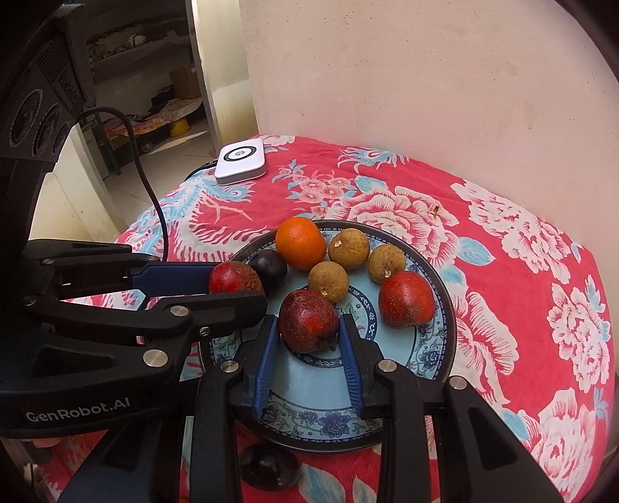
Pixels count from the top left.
Please work out how wide the wrinkled red fruit seen at column 308, row 320 is. Roughly is fine. Around 3 centimetres
which one closer to camera, the orange fruit seen at column 300, row 240 or the blue patterned plate seen at column 308, row 413? The blue patterned plate
Given the dark fruit seen at column 269, row 264 and the wrinkled red fruit seen at column 308, row 320, return the one farther from the camera. The dark fruit
